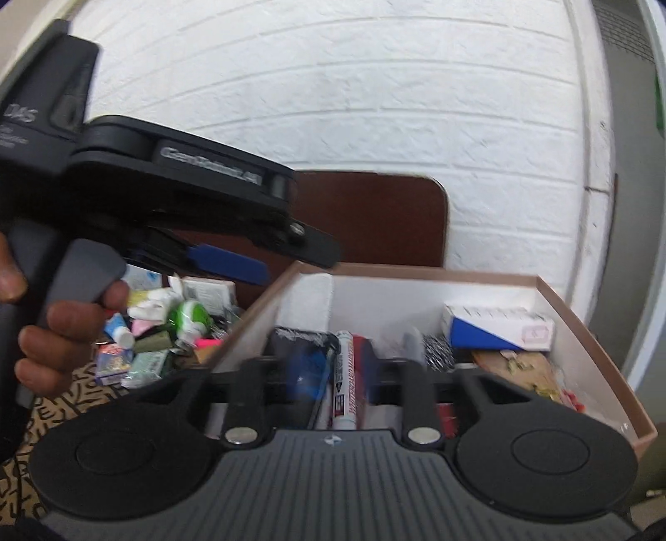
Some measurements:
point 403,224 depth value = 14.4 in
point 172,301 rearward offset from point 380,22 = 4.1 in
spatial distance point 540,295 to point 518,456 = 12.8 in
greater camera distance (point 518,456, point 540,295) = point 540,295
est. distance point 172,301 to point 340,140 = 13.6 in
d(point 380,22, point 162,373) = 21.7 in
point 340,140 observed depth = 15.9 in
